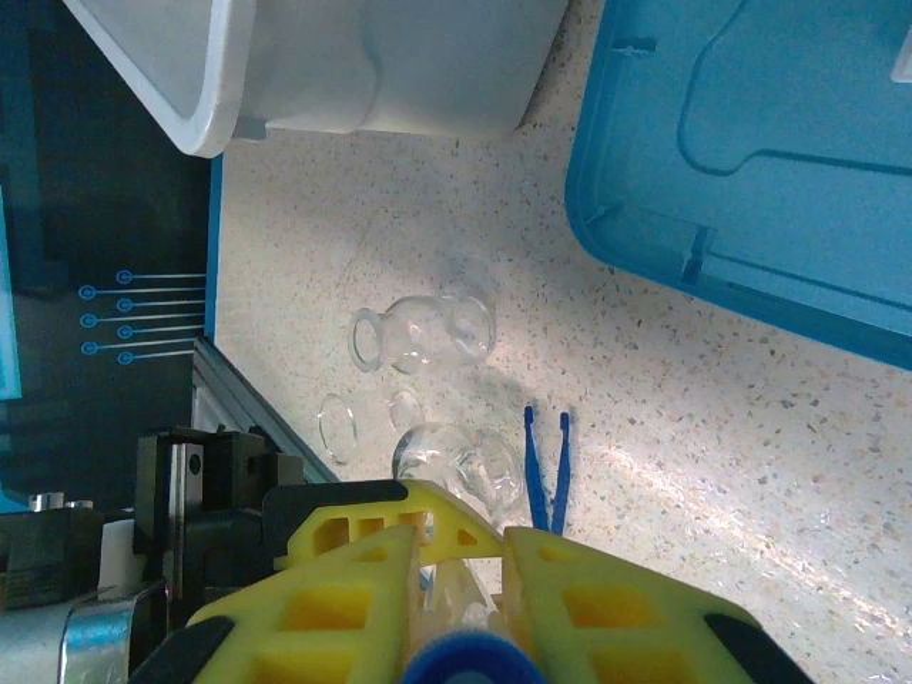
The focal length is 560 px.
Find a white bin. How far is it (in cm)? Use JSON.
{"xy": [220, 70], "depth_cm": 17.6}
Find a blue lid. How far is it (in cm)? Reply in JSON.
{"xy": [738, 177], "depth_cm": 21.8}
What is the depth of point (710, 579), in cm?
25.0
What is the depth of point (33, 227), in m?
0.594
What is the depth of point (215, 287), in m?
0.726
